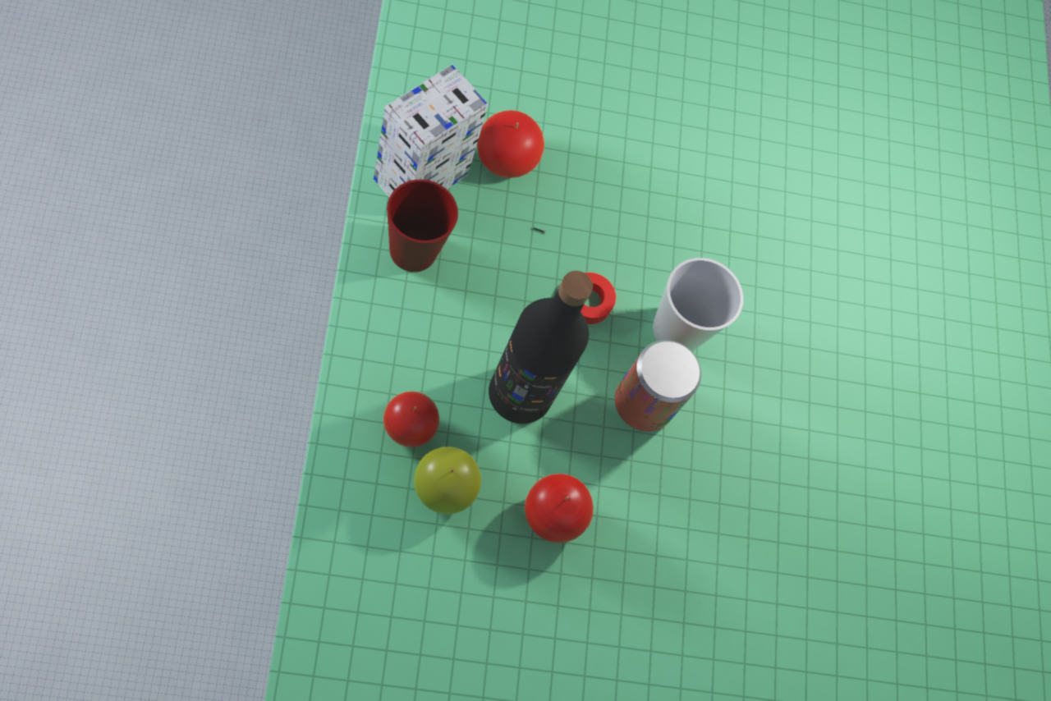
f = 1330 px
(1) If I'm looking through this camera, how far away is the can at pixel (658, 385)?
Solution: The distance from the camera to the can at pixel (658, 385) is 5 feet.
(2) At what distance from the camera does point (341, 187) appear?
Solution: Point (341, 187) sits 9 feet from the camera.
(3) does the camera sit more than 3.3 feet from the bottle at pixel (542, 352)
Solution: Yes
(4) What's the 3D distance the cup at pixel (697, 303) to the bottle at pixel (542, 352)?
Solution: In the real scene, the cup at pixel (697, 303) and the bottle at pixel (542, 352) are separated by 1 foot, point to point.
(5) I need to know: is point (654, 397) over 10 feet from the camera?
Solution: No
